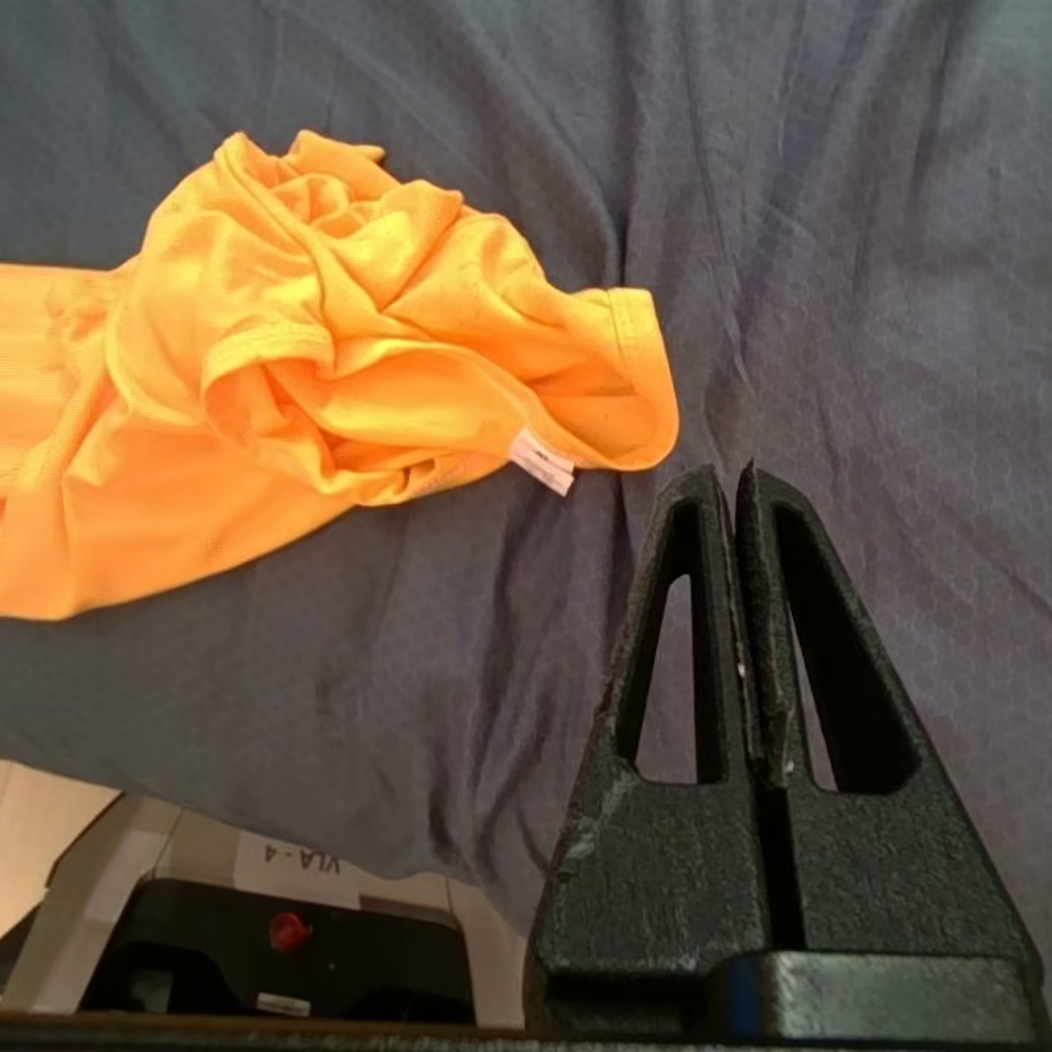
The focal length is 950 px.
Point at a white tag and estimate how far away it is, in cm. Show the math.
Position in the image: (529, 455)
Edges: (514, 440), (571, 484)
Apparent span = √((571 - 514)² + (484 - 440)²) = 72 px
Real span ≈ 2.6 cm
Distance from the camera = focal length × real span / apparent span = 950 × 2.6 / 72 = 34.3 cm
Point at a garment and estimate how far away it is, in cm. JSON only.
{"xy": [29, 436], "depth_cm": 40.4}
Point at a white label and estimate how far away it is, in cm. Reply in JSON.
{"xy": [282, 871], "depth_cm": 70.8}
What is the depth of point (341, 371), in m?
0.361
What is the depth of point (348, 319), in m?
0.364
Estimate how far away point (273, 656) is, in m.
0.381
